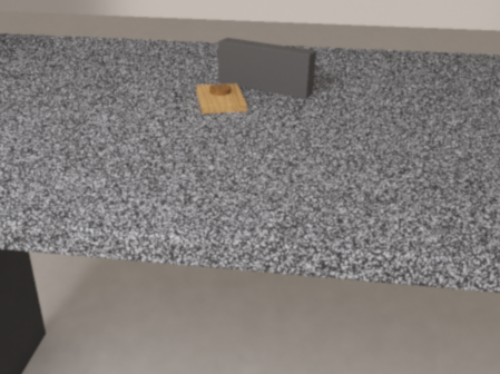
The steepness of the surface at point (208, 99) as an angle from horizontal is 2°.
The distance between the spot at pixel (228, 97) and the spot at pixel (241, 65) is 79 mm.
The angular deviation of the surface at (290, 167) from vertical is 90°.
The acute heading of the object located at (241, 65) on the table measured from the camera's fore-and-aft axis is 63°.
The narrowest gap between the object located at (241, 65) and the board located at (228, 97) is 16 mm.
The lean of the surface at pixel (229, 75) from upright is 0°.
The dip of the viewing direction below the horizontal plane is 30°.
